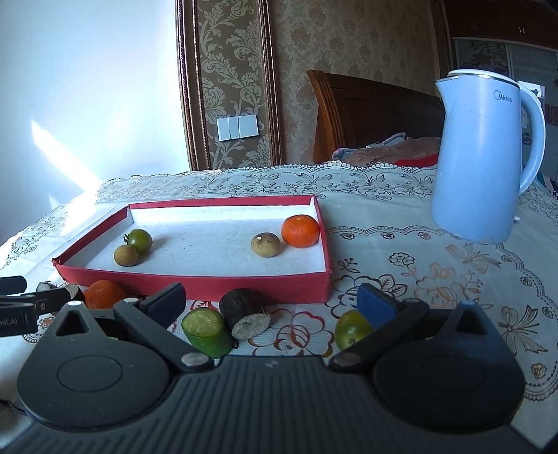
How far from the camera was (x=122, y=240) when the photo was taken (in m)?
0.351

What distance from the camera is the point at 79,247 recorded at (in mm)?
288

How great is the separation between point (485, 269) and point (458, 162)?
14.7cm

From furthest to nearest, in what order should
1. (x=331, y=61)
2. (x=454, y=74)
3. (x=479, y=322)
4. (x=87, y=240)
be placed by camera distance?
(x=331, y=61) > (x=87, y=240) > (x=454, y=74) > (x=479, y=322)

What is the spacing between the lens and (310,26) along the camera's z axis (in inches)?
41.25

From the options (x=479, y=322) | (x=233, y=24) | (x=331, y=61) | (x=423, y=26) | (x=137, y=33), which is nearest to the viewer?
(x=479, y=322)

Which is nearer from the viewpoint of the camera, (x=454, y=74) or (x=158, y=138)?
(x=454, y=74)

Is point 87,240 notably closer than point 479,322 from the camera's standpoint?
No

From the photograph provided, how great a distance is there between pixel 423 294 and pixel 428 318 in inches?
6.38

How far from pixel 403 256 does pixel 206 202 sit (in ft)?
0.928

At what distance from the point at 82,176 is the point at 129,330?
0.977 metres

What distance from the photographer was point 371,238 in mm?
307

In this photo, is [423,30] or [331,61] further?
[423,30]

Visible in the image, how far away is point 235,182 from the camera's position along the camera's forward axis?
0.578 metres

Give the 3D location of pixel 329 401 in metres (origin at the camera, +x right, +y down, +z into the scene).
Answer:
(0.012, 0.036, 0.042)

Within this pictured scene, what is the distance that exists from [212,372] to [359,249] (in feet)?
0.867

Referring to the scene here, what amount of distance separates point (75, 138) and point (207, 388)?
1.014m

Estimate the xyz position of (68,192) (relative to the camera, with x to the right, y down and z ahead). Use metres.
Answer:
(-0.755, -0.106, 0.753)

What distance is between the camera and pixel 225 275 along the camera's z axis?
0.264 metres

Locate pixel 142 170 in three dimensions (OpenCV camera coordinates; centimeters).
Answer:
(-48.1, -19.0, 88.4)

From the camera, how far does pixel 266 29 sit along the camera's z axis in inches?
35.00

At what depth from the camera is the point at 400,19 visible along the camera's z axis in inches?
55.78

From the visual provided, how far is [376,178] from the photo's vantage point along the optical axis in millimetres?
530
